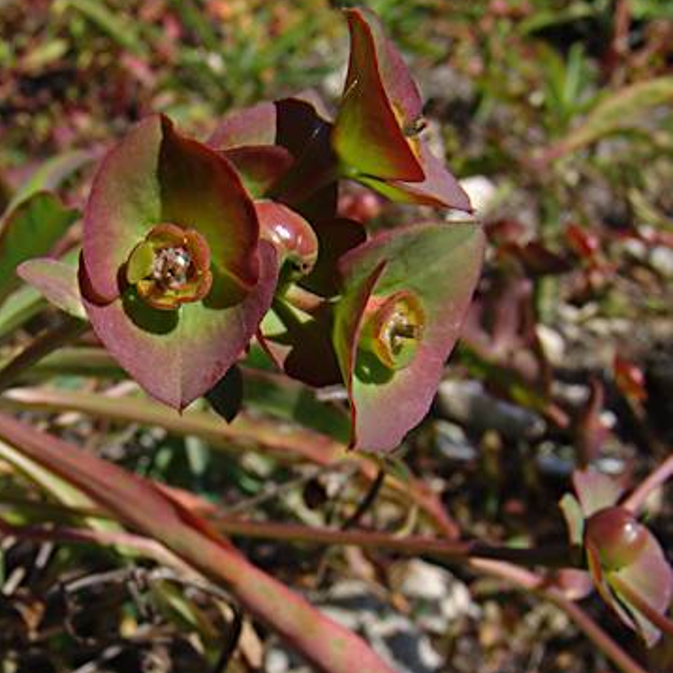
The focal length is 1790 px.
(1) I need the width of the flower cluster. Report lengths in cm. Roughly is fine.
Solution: 4 cm.
